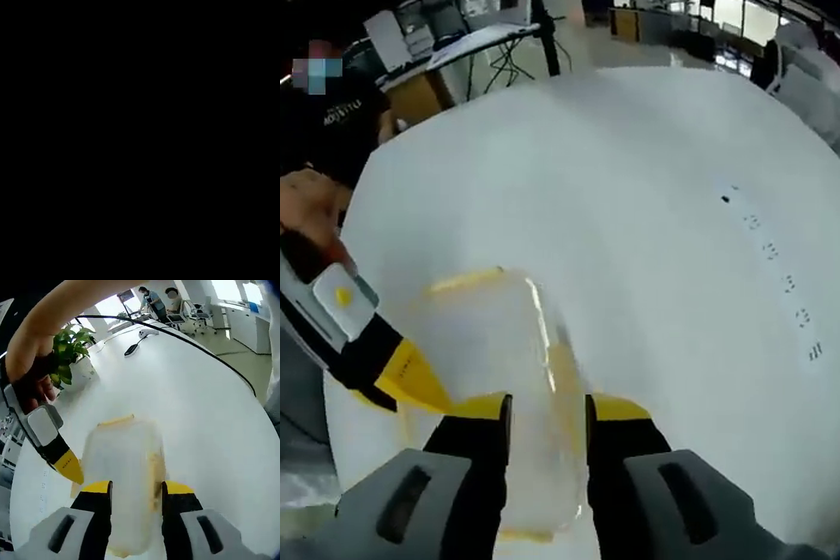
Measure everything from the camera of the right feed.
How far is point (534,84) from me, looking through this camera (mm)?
462 millimetres

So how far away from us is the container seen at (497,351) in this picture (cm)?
21.3 centimetres

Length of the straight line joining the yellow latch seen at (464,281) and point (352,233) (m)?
0.278 metres

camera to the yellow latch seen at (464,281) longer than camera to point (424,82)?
nope

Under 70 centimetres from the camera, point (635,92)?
yep

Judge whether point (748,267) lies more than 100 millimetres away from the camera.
yep

